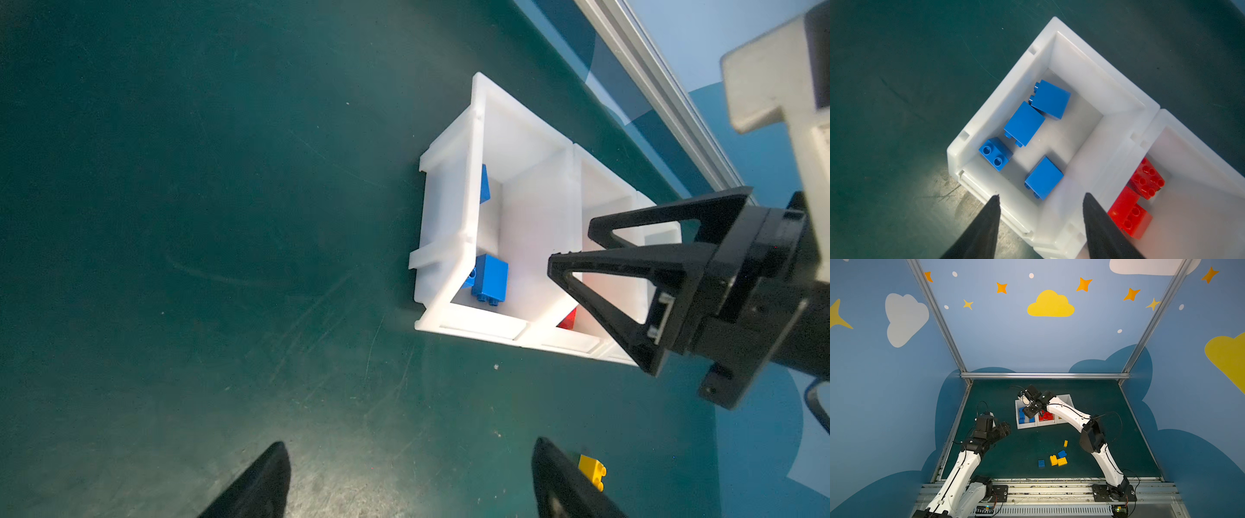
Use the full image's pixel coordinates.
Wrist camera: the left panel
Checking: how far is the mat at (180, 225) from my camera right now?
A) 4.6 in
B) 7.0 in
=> B)
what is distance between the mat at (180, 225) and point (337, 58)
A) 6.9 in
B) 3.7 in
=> A)
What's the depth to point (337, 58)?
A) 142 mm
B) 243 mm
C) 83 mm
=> B)
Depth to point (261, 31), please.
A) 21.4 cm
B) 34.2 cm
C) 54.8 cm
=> A)
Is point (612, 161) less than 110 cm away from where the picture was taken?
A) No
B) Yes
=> B)
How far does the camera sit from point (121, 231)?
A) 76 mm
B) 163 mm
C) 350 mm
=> B)
